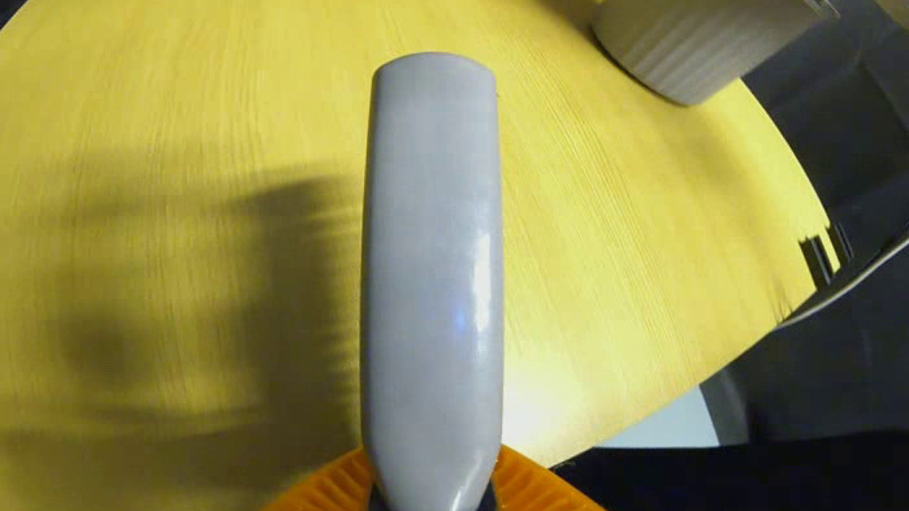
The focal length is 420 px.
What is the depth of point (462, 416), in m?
0.093
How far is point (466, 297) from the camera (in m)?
0.099
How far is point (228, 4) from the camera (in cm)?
22.9
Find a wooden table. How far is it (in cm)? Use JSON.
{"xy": [150, 208], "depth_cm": 17.5}
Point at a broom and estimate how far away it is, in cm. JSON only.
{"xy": [432, 275], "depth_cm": 9.9}
